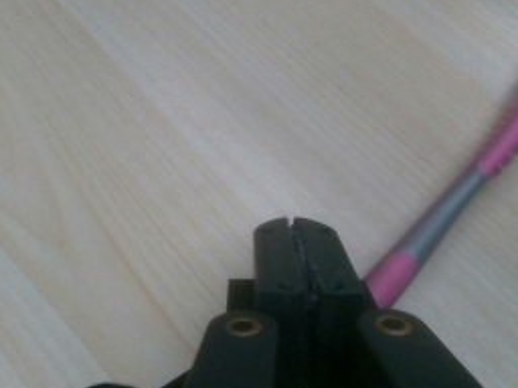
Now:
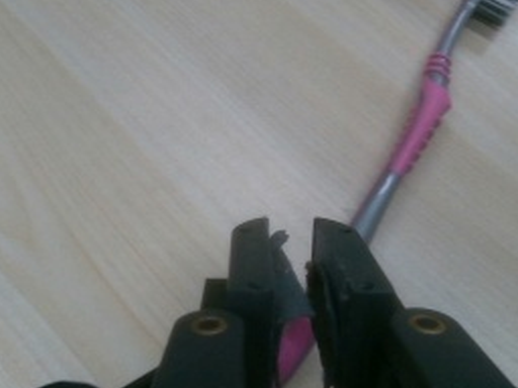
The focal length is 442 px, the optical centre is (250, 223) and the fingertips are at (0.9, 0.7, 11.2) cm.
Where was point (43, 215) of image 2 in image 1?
[78, 215]
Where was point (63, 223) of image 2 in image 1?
[100, 225]
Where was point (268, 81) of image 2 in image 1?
[336, 74]
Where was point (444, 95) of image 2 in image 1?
out of view
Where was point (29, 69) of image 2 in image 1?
[65, 53]
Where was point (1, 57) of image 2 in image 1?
[34, 39]
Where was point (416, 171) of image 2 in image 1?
[505, 176]
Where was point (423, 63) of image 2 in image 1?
out of view
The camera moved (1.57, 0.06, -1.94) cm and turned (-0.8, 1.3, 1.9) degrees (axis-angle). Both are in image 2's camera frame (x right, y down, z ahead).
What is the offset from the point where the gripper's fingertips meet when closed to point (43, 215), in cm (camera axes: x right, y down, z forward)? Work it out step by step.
Match in image 1: (78, 215)
Lens distortion: small
Without the rotation = (78, 215) rotated by (0.8, -1.3, -1.9) degrees = (66, 215)
Parallax in x = 66 − 43 = 23 px
Pixels from centre = 66 − 250 = -184 px
Depth = (focal length × move right − pixels from centre × move ahead) ÷ parallax = (442 × 1.57 − (-184) × (-1.94)) ÷ 23 = (693.94 − 356.96) ÷ 23 = 336.98 ÷ 23 = 14.7 cm
Right of the camera = (x − centre x) × depth ÷ focal length = (43 − 250) × 14.7 ÷ 442 = -6.9 cm
Down from the camera = (y − centre y) × depth ÷ focal length = (215 − 223) × 14.7 ÷ 442 = -0.3 cm
From the fingertips = (right, down, depth) − fingertips = (-6.9, -0.3, 14.7) − (0.9, 0.7, 11.2) = (-7.8, -1.0, 3.5) cm
Between the fingers? no
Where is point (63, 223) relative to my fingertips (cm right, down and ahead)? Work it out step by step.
Match in image 1: (100, 225)
Lens distortion: small
Without the rotation = (100, 225) rotated by (0.8, -1.3, -1.9) degrees = (89, 224)
Parallax in x = 89 − 63 = 26 px
Pixels from centre = 89 − 250 = -161 px
Depth = (focal length × move right − pixels from centre × move ahead) ÷ parallax = (442 × 1.57 − (-161) × (-1.94)) ÷ 26 = (693.94 − 312.34) ÷ 26 = 381.6 ÷ 26 = 14.7 cm
Right of the camera = (x − centre x) × depth ÷ focal length = (63 − 250) × 14.7 ÷ 442 = -6.2 cm
Down from the camera = (y − centre y) × depth ÷ focal length = (223 − 223) × 14.7 ÷ 442 = 0.0 cm
From the fingertips = (right, down, depth) − fingertips = (-6.2, 0.0, 14.7) − (0.9, 0.7, 11.2) = (-7.1, -0.7, 3.5) cm
Between the fingers? no
